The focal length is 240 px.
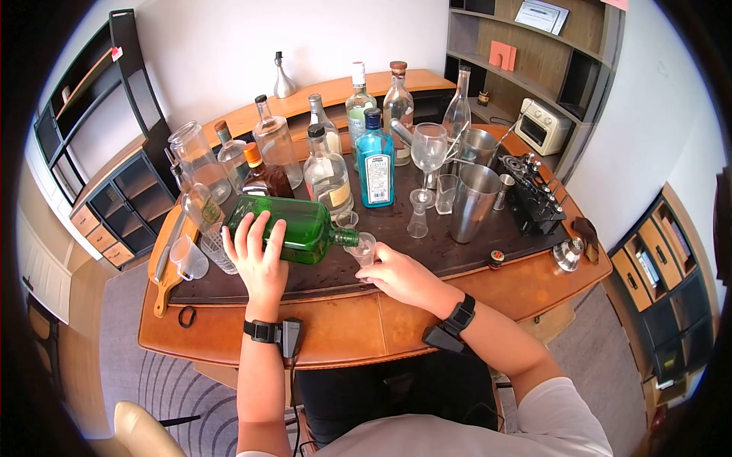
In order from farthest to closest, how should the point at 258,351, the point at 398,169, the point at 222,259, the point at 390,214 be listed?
1. the point at 398,169
2. the point at 390,214
3. the point at 222,259
4. the point at 258,351

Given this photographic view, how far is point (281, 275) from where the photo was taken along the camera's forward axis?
0.346 metres

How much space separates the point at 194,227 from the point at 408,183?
616mm

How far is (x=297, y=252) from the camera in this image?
0.336 meters

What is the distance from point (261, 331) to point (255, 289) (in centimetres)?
6.9

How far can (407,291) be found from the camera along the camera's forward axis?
35.6 centimetres

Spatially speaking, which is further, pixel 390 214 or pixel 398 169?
pixel 398 169

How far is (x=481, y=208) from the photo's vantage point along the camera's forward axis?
0.405m

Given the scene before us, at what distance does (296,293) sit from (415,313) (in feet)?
0.767

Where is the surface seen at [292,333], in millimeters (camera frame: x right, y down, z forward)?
(-135, 175, 338)

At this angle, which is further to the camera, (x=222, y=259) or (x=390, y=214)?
(x=390, y=214)

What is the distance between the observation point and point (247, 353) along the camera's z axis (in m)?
0.304

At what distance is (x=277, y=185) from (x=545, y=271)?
65.2 cm

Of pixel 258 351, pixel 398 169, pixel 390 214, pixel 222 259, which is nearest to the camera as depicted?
pixel 258 351

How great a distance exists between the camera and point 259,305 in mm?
329

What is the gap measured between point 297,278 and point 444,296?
295mm

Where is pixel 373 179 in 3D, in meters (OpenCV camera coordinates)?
(-0.004, -0.102, 0.493)

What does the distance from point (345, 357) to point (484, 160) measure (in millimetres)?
491

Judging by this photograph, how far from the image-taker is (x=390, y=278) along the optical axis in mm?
361

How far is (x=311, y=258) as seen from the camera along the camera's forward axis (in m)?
0.345

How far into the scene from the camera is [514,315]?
0.379 meters

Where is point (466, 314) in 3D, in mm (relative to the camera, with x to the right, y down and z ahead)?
(142, 138, 328)
